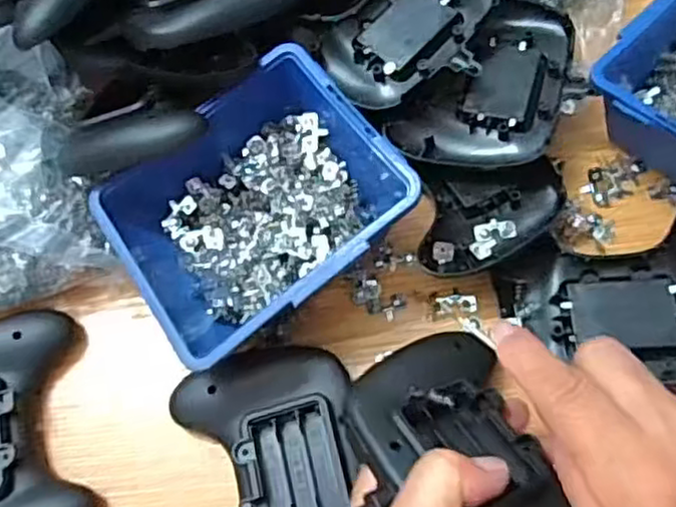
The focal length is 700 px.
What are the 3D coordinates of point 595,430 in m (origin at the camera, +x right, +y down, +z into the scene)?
(0.083, 0.056, 0.230)

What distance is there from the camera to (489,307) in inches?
14.60

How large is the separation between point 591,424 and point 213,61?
262 millimetres

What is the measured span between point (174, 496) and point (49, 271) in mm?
132

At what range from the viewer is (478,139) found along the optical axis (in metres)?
0.384

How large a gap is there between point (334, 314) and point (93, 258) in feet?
0.435

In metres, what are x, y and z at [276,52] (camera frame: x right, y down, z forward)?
(-0.033, -0.110, 0.372)

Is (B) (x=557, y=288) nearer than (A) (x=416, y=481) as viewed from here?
No

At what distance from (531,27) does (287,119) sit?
0.154m

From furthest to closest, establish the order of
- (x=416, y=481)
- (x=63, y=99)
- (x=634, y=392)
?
(x=63, y=99)
(x=416, y=481)
(x=634, y=392)

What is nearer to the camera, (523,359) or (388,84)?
(523,359)

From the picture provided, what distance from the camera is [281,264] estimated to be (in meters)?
0.374

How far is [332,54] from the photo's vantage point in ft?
1.345

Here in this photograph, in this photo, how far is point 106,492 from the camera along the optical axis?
363 mm

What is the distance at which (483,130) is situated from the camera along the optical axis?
384 mm

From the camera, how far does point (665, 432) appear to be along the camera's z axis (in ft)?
0.742

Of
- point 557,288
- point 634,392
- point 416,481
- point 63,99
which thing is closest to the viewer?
point 634,392

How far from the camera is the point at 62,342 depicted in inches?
15.36

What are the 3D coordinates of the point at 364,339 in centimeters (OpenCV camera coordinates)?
(1.5, 4.3, 37.3)

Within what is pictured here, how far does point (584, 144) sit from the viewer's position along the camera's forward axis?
0.396 metres

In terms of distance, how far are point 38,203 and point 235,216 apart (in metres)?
0.105

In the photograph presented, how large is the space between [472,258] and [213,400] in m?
0.148

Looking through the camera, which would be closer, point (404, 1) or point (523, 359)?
point (523, 359)
